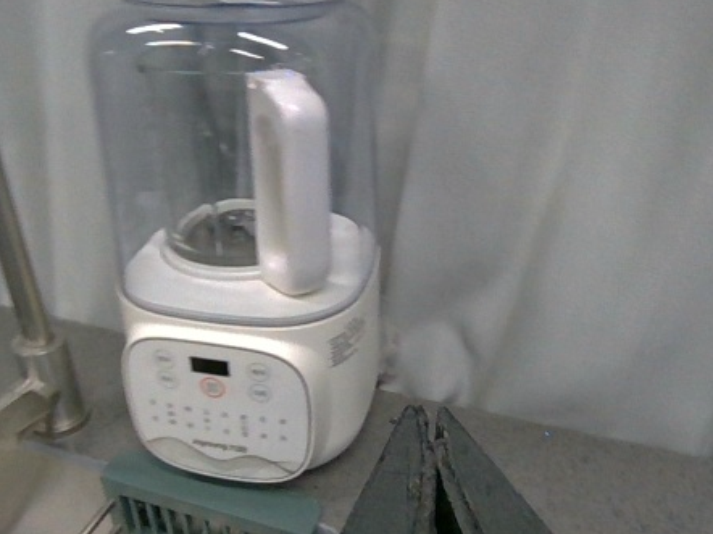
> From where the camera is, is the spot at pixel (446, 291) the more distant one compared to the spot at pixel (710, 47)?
Yes.
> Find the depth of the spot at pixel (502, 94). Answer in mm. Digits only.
519
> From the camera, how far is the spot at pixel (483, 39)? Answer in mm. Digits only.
499
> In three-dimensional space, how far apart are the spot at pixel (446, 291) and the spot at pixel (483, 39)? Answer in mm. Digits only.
233
